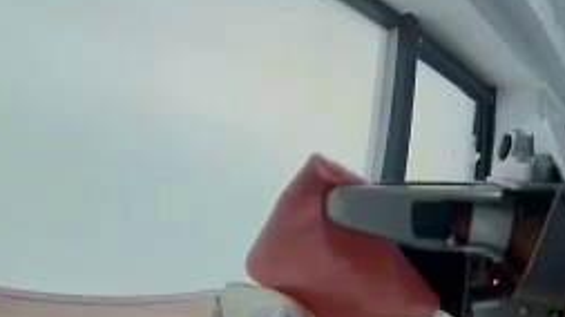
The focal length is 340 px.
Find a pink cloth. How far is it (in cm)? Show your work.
Pixel: (347, 277)
Opposite edges: (275, 206), (428, 315)
Size in the image = √((428 − 275)² + (315 − 206)²) = 188 px
Physical size ≈ 12.4 cm
Distance from the camera = focal length × physical size ÷ size in the image = 340 × 12.4 ÷ 188 = 22.4 cm
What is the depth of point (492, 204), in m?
0.153
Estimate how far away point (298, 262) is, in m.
0.219
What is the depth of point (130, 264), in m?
0.870
